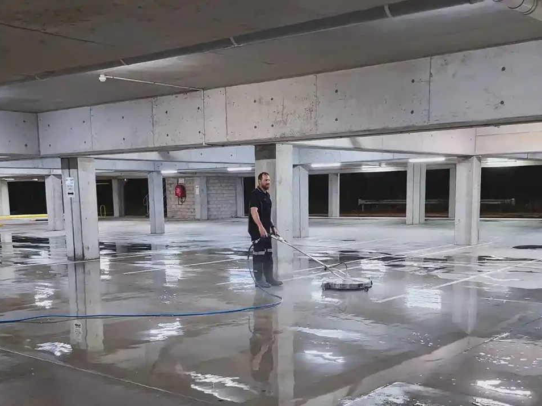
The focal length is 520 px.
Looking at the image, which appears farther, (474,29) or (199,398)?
(474,29)

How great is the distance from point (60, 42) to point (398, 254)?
30.1ft

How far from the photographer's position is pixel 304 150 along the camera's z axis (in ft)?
50.4

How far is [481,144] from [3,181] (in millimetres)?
28158

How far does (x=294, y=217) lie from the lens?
1548cm

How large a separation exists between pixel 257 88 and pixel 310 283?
3.13m

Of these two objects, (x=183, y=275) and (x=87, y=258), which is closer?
(x=183, y=275)

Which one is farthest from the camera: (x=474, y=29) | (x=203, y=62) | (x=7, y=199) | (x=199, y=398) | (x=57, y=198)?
(x=7, y=199)

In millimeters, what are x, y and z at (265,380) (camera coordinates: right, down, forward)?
(-39, 1360, 3965)

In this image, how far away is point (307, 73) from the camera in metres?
6.88

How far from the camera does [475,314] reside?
5.92 m

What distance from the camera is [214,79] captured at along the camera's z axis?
722 cm

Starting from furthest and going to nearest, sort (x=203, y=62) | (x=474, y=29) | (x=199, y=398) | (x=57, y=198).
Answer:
(x=57, y=198) → (x=203, y=62) → (x=474, y=29) → (x=199, y=398)

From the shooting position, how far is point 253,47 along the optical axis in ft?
18.0

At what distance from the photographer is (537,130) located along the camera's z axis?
12.3 m

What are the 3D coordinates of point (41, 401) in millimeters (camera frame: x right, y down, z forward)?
(-1613, 1392, 3624)

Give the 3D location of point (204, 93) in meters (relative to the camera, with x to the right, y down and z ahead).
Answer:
(-1.03, -1.70, 8.05)

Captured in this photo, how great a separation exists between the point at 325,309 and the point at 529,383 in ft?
9.17

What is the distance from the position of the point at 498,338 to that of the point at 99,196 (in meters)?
35.7

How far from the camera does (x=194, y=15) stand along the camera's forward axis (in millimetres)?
3393

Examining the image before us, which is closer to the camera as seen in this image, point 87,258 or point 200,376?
point 200,376

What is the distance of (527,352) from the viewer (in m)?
4.54

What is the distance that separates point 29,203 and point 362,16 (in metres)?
39.1
